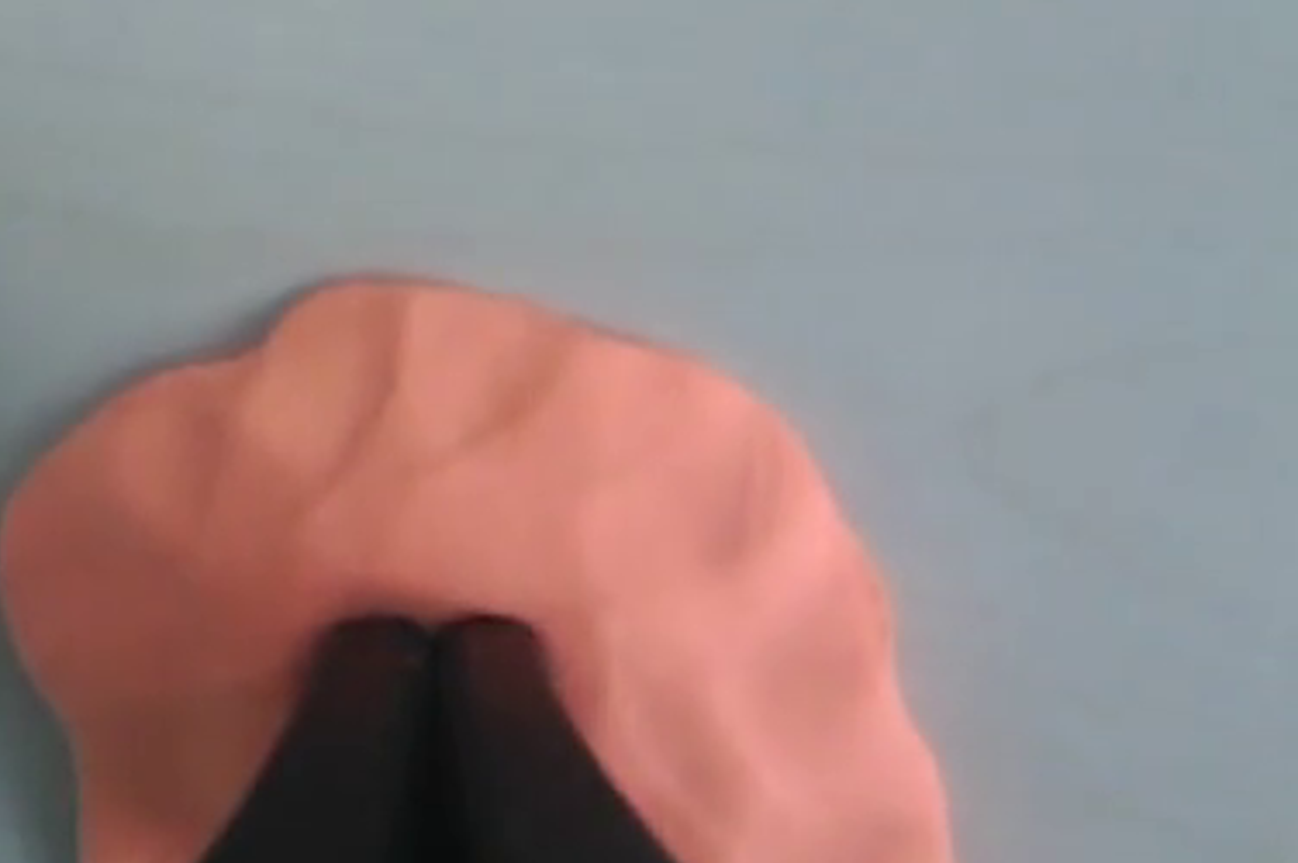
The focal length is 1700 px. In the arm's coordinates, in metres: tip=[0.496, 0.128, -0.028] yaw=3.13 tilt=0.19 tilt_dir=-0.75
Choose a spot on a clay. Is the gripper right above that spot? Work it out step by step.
Clay: pixel (426, 450)
Spot straight below the gripper: (438, 758)
Offset right in the image ≈ -0.001 m
Offset up in the image ≈ 0.024 m
Image right, in the arm's axes = (cos(yaw), sin(yaw)) = (cos(3.13), sin(3.13)) = (-1.000, 0.012)
Image up, in the arm's axes = (-sin(yaw), cos(yaw)) = (-0.012, -1.000)
Move = offset right × image right + offset up × image up = -0.001 × (-1.000, 0.012) + 0.024 × (-0.012, -1.000) = (0.001, -0.024) m
New position = tip + move = (0.496, 0.128) + (0.001, -0.024) = (0.497, 0.104) m
Length of the move = √(0.001² + (-0.024)²) = 0.024 m
Lined up (within 0.02 m)? 0.024 ≥ 0.02, so no
